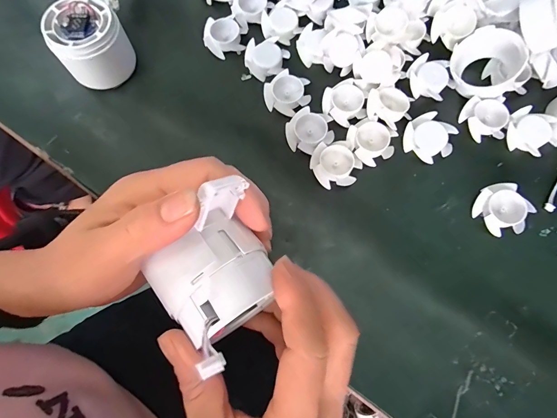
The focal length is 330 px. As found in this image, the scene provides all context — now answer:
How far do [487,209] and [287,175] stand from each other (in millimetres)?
162

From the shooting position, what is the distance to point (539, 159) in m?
0.281

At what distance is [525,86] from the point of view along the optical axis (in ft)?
0.979

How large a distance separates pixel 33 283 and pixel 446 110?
1.071 ft

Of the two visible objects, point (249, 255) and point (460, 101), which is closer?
point (249, 255)

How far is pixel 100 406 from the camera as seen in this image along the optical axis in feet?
0.836

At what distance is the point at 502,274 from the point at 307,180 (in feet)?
0.555

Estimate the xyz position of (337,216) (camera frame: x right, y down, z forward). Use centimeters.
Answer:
(4.9, 0.6, 27.3)

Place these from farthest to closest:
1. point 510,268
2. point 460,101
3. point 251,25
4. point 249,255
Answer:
point 251,25
point 460,101
point 510,268
point 249,255

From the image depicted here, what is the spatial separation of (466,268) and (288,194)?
0.500 feet

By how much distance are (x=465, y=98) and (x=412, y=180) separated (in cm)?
8.9

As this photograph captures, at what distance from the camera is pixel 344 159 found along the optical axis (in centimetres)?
28.8

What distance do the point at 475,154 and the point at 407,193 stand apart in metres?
0.069

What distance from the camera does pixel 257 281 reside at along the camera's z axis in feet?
0.531

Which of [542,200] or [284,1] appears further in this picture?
[284,1]

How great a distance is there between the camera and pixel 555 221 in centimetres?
26.8

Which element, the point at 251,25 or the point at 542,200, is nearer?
the point at 542,200

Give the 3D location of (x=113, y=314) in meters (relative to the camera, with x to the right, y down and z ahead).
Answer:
(-0.226, 0.145, 0.455)

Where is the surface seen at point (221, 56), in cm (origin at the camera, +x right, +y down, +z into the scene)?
(-5.4, -14.5, 31.6)

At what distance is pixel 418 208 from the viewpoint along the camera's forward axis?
10.88 inches

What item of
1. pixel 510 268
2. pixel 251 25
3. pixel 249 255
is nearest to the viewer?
pixel 249 255

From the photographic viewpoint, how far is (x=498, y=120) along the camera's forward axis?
285 millimetres

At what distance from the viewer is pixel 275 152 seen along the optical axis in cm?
29.3
